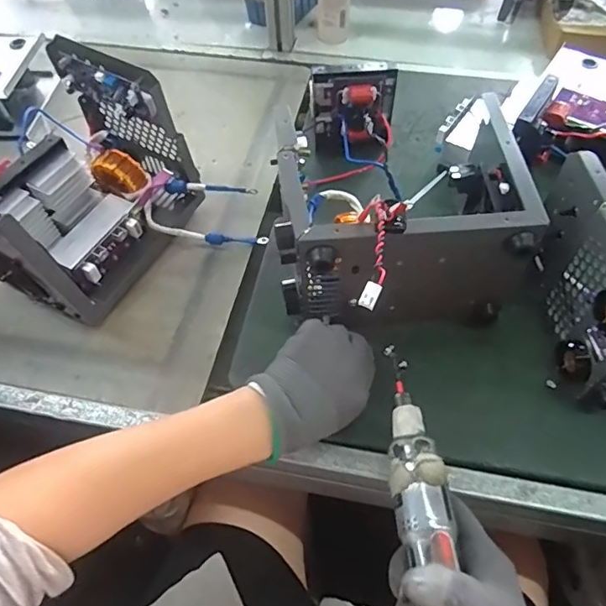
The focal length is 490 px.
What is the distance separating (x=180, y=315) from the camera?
54.4cm

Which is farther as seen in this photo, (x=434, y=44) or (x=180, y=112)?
(x=434, y=44)

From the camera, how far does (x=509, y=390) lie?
0.480m

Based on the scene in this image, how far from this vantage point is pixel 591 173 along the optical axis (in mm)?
421

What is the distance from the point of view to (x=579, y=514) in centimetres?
42.0

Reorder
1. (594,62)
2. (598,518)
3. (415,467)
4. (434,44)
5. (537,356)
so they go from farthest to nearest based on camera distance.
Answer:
1. (434,44)
2. (594,62)
3. (537,356)
4. (598,518)
5. (415,467)

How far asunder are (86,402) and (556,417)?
17.50 inches

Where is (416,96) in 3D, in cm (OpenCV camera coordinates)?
(17.4, -31.7, 72.1)

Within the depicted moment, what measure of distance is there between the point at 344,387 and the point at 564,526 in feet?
0.803

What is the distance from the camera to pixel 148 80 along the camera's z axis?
466mm

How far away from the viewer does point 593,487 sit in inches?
16.95

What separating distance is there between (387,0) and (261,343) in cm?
76.1

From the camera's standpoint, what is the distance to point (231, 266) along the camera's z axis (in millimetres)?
575

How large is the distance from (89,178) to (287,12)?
0.459 meters

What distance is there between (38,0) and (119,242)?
2.441ft

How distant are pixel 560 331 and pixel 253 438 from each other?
12.37 inches

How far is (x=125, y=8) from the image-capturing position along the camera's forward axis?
923mm

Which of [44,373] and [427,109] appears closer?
[44,373]

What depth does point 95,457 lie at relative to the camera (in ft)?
1.199

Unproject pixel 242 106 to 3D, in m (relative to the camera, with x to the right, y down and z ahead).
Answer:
(-0.094, -0.306, 0.741)

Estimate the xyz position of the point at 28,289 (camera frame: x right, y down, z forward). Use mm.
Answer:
(-281, -16, 514)

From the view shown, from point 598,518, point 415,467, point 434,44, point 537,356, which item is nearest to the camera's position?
point 415,467

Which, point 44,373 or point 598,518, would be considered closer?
point 598,518
